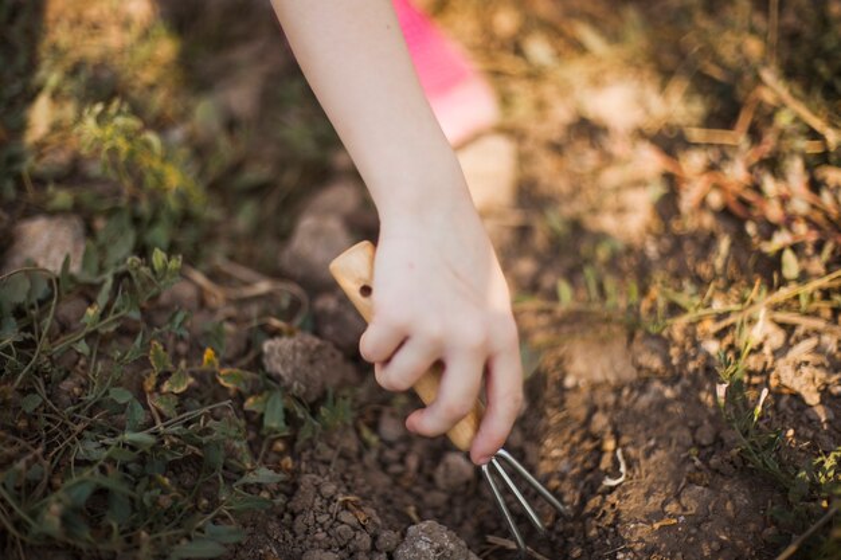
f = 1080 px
**Question:** What's the physical length of the small rock at [321, 235], in centimeters? A rough figure will do.
**Answer:** 7cm

**Question:** Give me the depth of the metal tool head. In centimeters, please. A rough figure will do.
**Answer:** 57cm

**Question:** Camera-wise, the small rock at [321, 235] or the wooden handle, which is closer?
**Answer:** the wooden handle

**Question:** Give the true size of the wooden handle along its longest axis. In centimeters, please. A rough figure will do.
**Answer:** 11cm

